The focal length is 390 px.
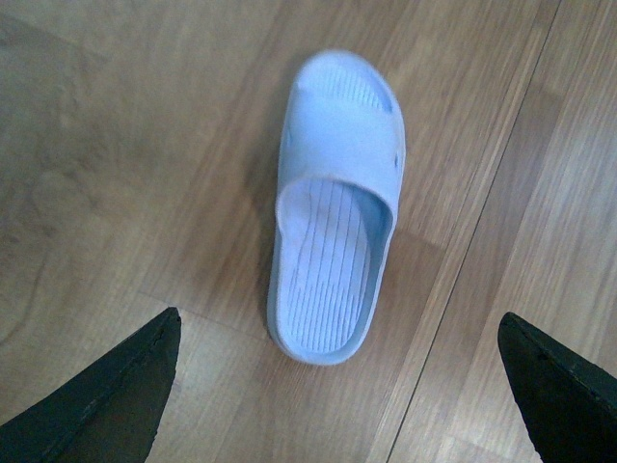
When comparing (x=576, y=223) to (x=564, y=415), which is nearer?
(x=564, y=415)

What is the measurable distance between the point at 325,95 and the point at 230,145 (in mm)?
82

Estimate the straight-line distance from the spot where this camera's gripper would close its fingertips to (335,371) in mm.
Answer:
206

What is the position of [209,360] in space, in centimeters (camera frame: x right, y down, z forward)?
(-7.2, 9.0, 27.8)

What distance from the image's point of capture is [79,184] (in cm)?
27.8

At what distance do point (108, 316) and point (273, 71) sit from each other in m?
0.226

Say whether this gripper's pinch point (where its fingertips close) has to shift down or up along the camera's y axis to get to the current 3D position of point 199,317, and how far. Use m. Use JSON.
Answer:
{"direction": "down", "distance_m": 0.037}

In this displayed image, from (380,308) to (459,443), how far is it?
0.393 ft

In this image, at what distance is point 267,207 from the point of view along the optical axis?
0.298 meters

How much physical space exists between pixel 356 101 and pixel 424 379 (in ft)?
0.716

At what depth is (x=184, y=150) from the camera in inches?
11.56

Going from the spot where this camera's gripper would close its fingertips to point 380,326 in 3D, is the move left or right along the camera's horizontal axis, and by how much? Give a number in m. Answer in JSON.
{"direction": "right", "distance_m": 0.048}

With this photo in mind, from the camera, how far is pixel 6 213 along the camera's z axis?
0.268 meters

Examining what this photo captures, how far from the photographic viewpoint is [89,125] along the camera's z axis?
0.285 metres

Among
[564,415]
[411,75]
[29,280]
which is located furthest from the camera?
[411,75]

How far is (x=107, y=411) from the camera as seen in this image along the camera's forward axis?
2.69 inches

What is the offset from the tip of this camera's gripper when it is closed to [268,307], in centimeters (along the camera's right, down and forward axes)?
(-3.7, 2.9, 18.1)

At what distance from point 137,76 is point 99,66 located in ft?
0.095

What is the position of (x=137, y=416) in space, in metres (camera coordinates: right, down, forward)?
(-0.035, 0.037, 0.079)

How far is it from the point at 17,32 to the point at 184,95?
131mm

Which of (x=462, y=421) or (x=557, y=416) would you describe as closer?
(x=557, y=416)

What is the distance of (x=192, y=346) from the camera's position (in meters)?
0.278

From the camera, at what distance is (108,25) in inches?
11.76

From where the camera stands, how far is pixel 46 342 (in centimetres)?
26.2

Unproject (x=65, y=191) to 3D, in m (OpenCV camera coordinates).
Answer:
(-0.177, -0.032, 0.276)

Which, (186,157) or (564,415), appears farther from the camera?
(186,157)

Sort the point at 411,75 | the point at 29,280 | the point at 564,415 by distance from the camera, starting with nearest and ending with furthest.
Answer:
the point at 564,415
the point at 29,280
the point at 411,75
